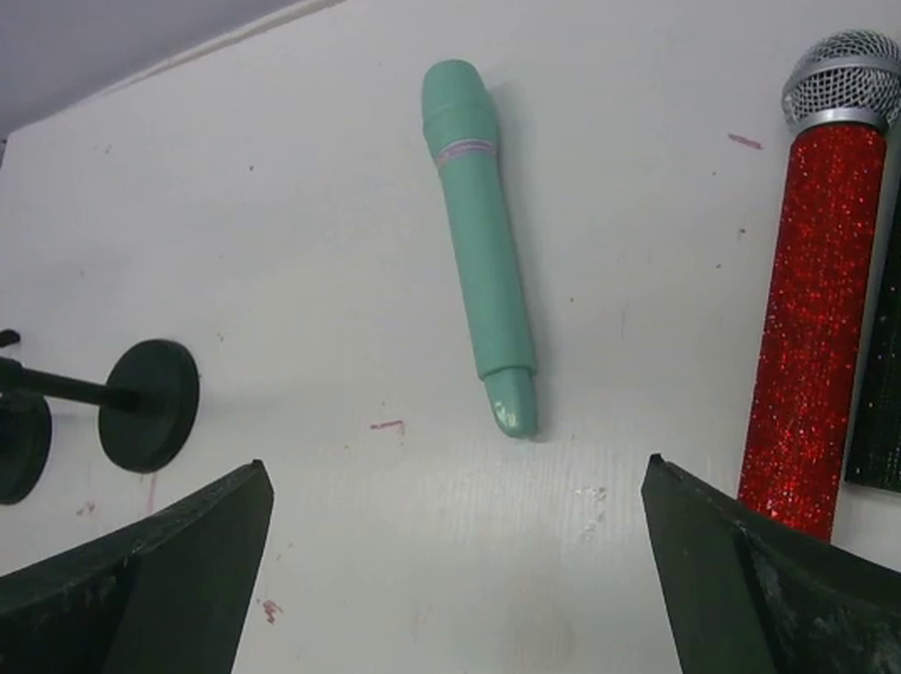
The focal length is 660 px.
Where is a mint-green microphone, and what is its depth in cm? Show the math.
Pixel: (457, 104)
Opposite edges: (456, 253), (512, 244)
Size in the image = sqrt((512 - 456)**2 + (253 - 244)**2) = 57 px
Actual size ~ 3.2 cm
Distance = focal length * actual size / size in the image = 660 * 3.2 / 57 = 37.1 cm
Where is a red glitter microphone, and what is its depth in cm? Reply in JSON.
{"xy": [844, 91], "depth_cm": 27.7}
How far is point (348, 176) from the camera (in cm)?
47.8
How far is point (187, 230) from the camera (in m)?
0.563
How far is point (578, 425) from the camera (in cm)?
35.4
